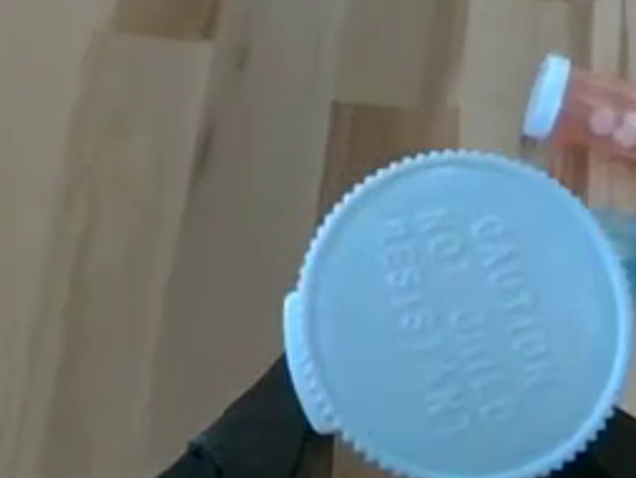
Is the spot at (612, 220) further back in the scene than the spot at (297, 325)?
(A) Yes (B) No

(A)

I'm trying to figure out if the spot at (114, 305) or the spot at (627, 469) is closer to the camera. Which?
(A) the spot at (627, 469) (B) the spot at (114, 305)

(A)

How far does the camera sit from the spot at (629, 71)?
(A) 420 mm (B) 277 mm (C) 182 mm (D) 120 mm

(B)

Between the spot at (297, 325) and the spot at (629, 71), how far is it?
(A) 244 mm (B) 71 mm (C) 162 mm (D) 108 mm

(A)

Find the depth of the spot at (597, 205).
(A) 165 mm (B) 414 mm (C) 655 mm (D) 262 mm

(D)

